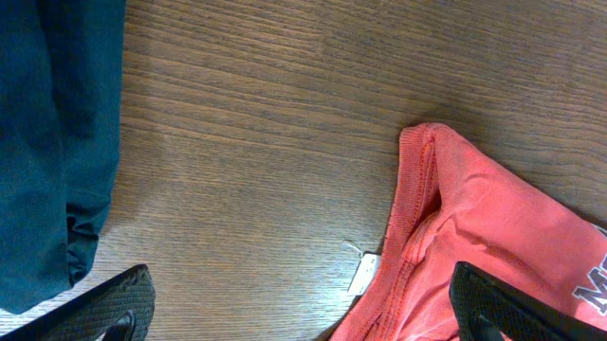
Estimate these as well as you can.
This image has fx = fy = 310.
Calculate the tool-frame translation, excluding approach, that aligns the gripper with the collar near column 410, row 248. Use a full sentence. The in-plane displacement from the gripper axis to the collar near column 410, row 248 amounts to 67 millimetres right and 58 millimetres down.
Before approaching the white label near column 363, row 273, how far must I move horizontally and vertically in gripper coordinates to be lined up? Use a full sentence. The in-plane displacement from the gripper axis to the white label near column 363, row 273 amounts to 39 millimetres right and 78 millimetres down.
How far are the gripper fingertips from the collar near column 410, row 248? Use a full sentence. The collar near column 410, row 248 sits 121 millimetres from the gripper's fingertips.
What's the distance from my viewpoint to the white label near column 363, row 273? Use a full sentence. The distance from the camera to the white label near column 363, row 273 is 203 millimetres.
